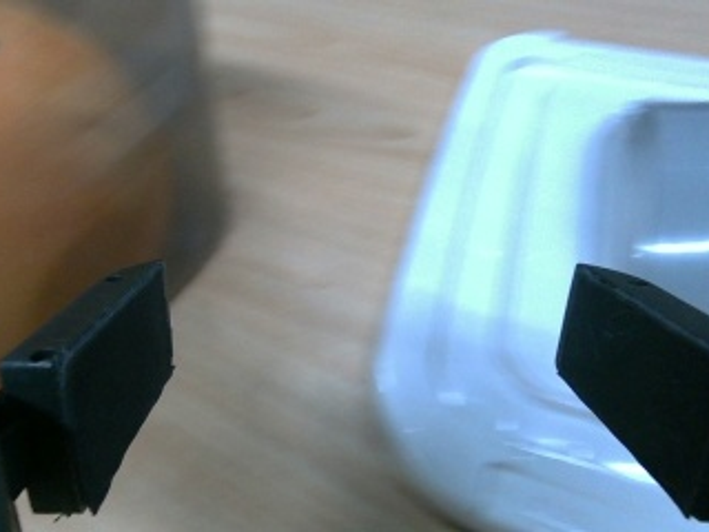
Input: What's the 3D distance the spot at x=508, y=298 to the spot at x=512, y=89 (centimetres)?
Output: 12.6 centimetres
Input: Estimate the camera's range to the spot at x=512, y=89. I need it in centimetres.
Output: 24.8 centimetres
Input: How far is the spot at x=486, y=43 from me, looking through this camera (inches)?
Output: 10.8 inches
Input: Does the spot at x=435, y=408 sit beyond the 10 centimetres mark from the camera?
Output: yes
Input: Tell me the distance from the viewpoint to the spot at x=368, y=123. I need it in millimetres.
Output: 233 millimetres
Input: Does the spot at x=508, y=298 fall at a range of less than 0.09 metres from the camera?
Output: no
